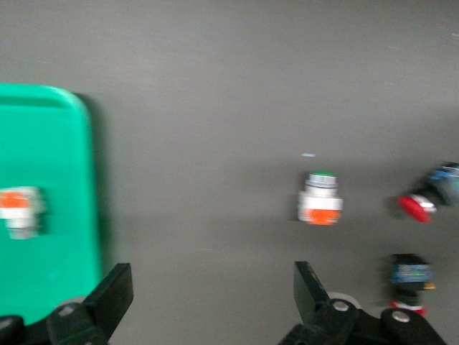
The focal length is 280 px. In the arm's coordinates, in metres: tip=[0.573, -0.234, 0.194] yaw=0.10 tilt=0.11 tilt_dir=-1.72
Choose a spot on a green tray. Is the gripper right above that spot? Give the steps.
Green tray: pixel (50, 269)
Spot straight below the gripper: (228, 193)
Error right in the image ≈ -0.255 m
Error up in the image ≈ -0.108 m
Image right, in the arm's axes = (cos(yaw), sin(yaw)) = (cos(0.10), sin(0.10)) = (0.995, 0.100)
Image up, in the arm's axes = (-sin(yaw), cos(yaw)) = (-0.100, 0.995)
Move = error right × image right + error up × image up = -0.255 × (0.995, 0.100) + (-0.108) × (-0.100, 0.995) = (-0.243, -0.133) m
Goal = tip + move = (0.573, -0.234) + (-0.243, -0.133) = (0.330, -0.367) m
Distance to move = √((-0.243)² + (-0.133)²) = 0.277 m
Lined up (within 0.02 m)? 0.277 ≥ 0.02, so no
